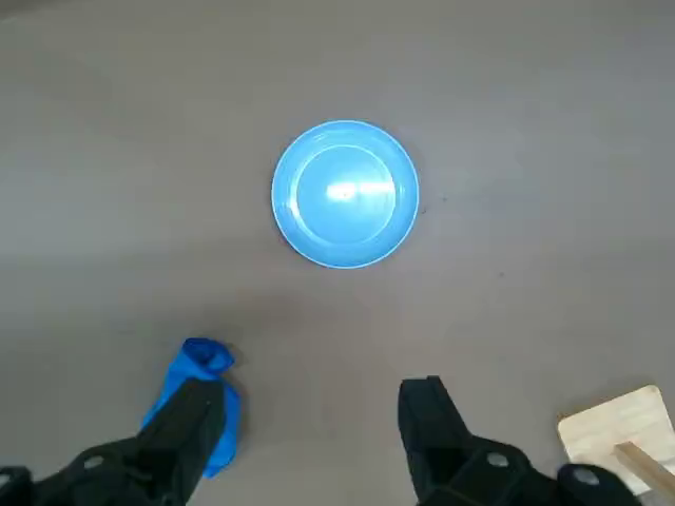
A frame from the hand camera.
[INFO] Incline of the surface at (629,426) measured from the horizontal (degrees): 1°
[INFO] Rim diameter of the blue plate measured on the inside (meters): 0.19 metres
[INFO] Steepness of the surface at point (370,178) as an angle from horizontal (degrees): 1°
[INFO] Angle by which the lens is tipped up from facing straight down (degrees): 6°
